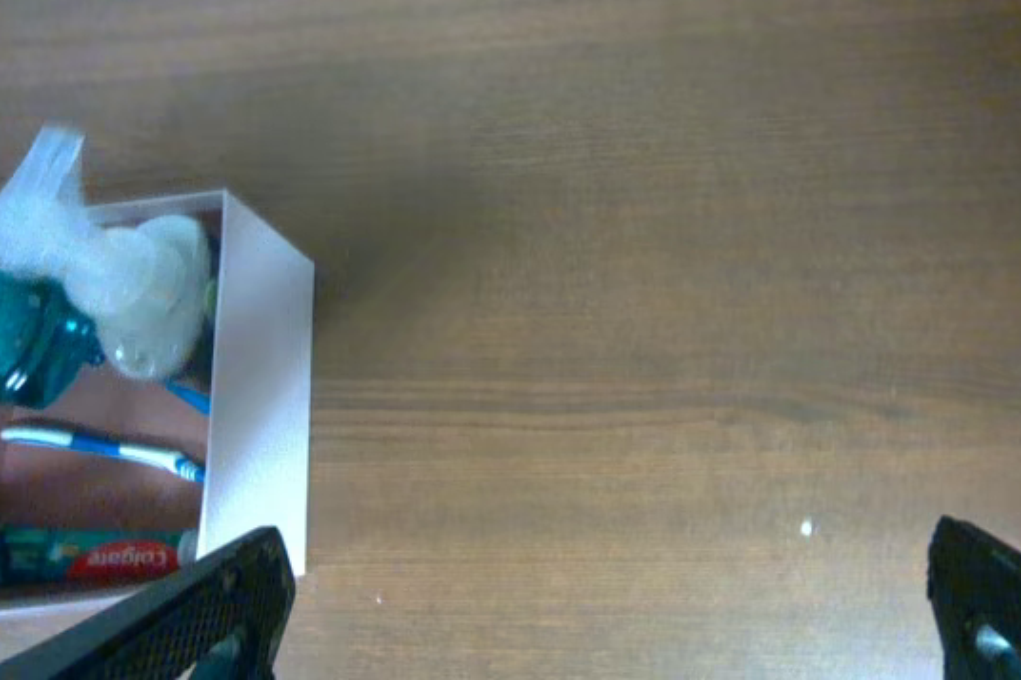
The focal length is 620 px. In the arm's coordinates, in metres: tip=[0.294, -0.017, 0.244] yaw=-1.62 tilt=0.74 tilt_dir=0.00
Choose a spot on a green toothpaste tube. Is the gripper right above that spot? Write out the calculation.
Green toothpaste tube: at (44, 555)
Going straight down, the gripper lands at: (611, 540)
Error right in the picture: about -0.316 m
Error up in the picture: about -0.010 m
Picture right, in the arm's axes = (cos(yaw), sin(yaw)) = (cos(-1.62), sin(-1.62)) = (-0.049, -0.999)
Picture up, in the arm's axes = (-sin(yaw), cos(yaw)) = (0.999, -0.049)
Move = error right * picture right + error up * picture up = -0.316 * (-0.049, -0.999) + (-0.010) * (0.999, -0.049) = (0.005, 0.316) m
Target = tip + move = (0.294, -0.017) + (0.005, 0.316) = (0.299, 0.299) m
Length of the move = sqrt(0.005^2 + 0.316^2) = 0.316 m
Lined up (within 0.02 m)? 0.316 >= 0.02, so no
